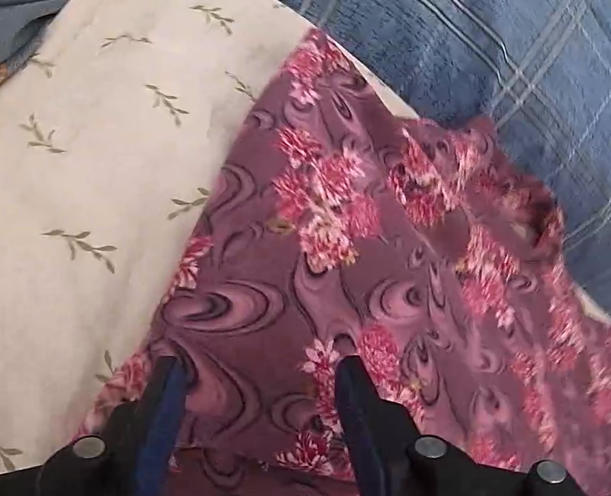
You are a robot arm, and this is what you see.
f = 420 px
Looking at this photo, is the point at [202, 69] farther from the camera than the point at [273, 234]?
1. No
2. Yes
2.
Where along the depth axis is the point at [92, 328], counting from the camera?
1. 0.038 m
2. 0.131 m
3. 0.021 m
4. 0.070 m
2.
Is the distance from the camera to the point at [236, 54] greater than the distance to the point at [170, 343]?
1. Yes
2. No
1.
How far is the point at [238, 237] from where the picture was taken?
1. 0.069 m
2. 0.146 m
2.
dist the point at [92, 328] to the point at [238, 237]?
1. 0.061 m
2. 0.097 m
1.
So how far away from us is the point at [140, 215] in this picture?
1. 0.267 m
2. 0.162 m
2.
